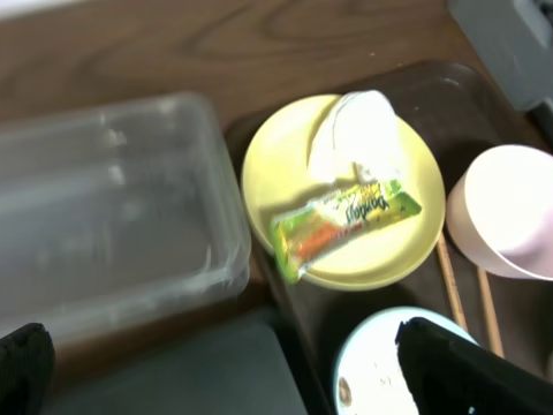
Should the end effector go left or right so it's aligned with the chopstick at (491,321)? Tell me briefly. right
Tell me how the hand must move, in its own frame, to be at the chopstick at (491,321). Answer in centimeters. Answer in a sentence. The TCP reaches the chopstick at (491,321) after a tool-frame translation of 23.4 cm to the right, 15.7 cm down and 17.5 cm forward.
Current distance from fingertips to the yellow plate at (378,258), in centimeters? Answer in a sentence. The yellow plate is 27.9 cm away.
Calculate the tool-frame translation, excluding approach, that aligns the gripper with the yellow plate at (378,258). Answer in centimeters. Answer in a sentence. Go 14.1 cm to the right and 11.6 cm down.
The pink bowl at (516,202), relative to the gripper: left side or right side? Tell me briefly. right
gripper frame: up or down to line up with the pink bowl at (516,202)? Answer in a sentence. In the gripper frame, pointing straight at the pink bowl at (516,202) requires the gripper to move down.
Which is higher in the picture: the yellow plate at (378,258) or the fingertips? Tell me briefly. The yellow plate at (378,258) is higher in the picture.
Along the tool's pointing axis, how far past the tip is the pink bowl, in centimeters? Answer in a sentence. That'd be 24.7 cm.
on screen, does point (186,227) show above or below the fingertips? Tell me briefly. Point (186,227) appears above the fingertips in the 2D image.
